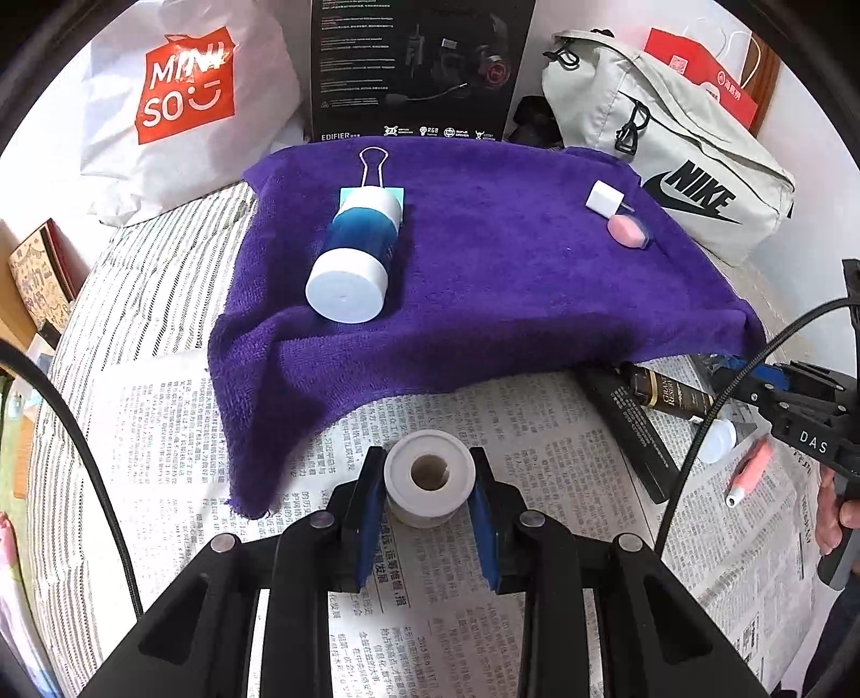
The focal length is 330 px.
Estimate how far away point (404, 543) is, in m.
0.112
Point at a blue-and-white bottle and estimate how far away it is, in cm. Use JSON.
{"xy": [358, 258], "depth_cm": 13.1}
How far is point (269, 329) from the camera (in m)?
0.104
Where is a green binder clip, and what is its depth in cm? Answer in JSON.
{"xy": [374, 167], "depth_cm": 22.0}
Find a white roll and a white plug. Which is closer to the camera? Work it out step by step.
White roll: at (429, 450), depth ≈ 10.3 cm
White plug: at (603, 198), depth ≈ 23.1 cm
Comparison: 10.3 < 23.1
Answer: white roll
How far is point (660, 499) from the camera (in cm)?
11.7
